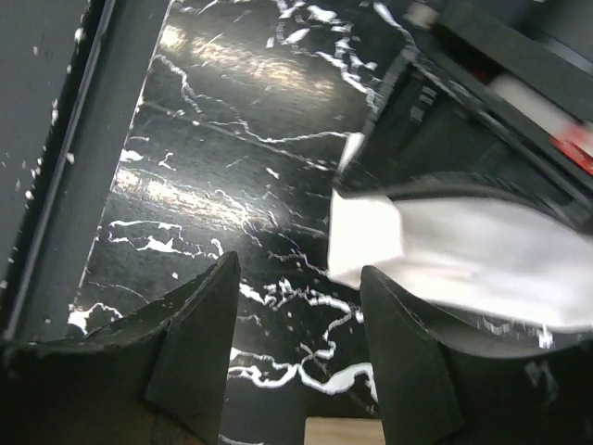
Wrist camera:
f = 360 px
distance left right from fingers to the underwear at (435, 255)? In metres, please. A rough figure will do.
Close to 0.08 m to the right.
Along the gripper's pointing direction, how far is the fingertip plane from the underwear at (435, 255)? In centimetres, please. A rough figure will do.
About 5 cm along the axis.
